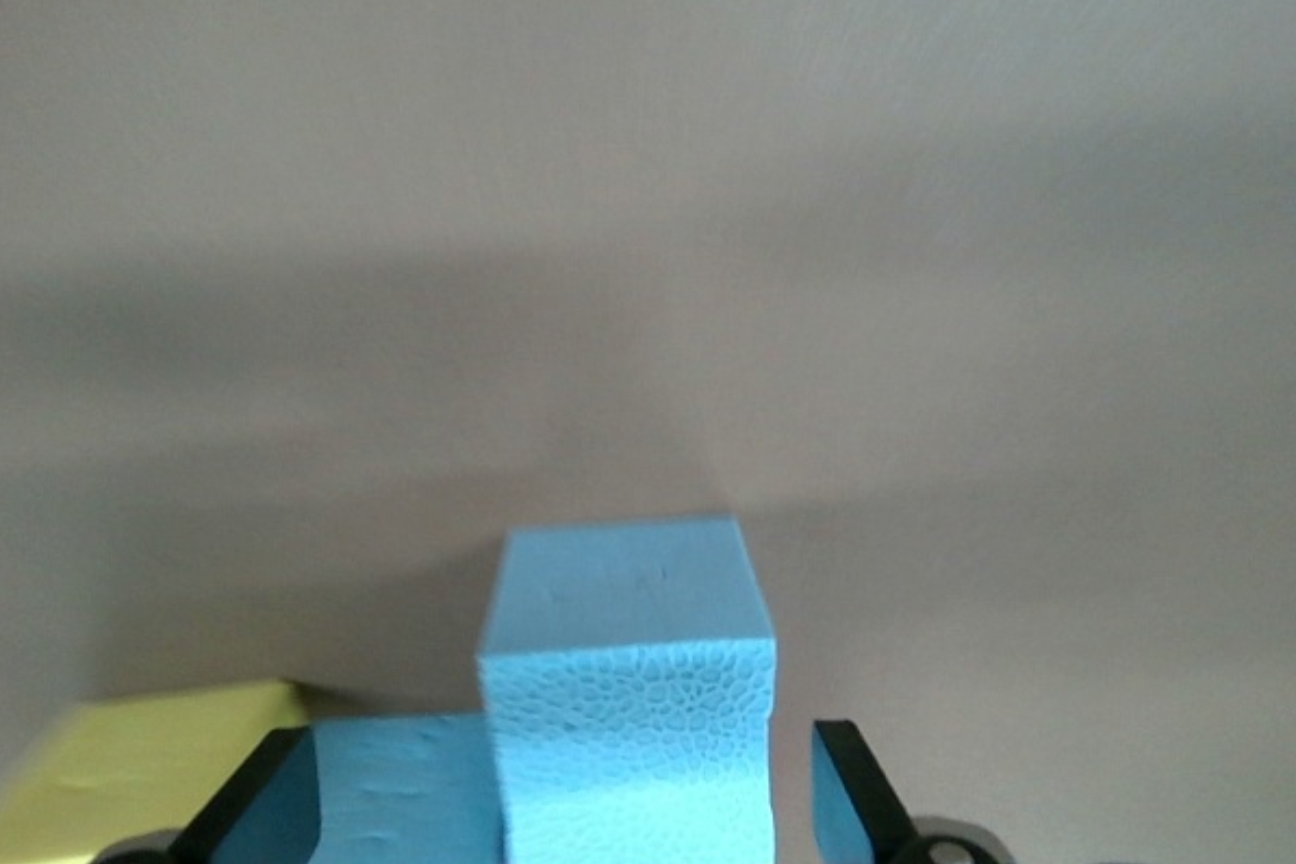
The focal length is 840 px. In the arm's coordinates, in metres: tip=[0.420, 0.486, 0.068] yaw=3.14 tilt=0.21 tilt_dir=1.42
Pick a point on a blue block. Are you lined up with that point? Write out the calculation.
Blue block: pixel (628, 645)
Going straight down, the gripper lands at: (570, 709)
Error right in the image ≈ 0.013 m
Error up in the image ≈ 0.015 m
Image right, in the arm's axes = (cos(yaw), sin(yaw)) = (cos(3.14), sin(3.14)) = (-1.000, 0.002)
Image up, in the arm's axes = (-sin(yaw), cos(yaw)) = (-0.002, -1.000)
Move = error right * image right + error up * image up = 0.013 * (-1.000, 0.002) + 0.015 * (-0.002, -1.000) = (-0.013, -0.015) m
Goal = tip + move = (0.420, 0.486) + (-0.013, -0.015) = (0.407, 0.471) m
Distance to move = sqrt((-0.013)^2 + (-0.015)^2) = 0.01985 m
Lined up (within 0.02 m)? 0.01985 < 0.02, so yes
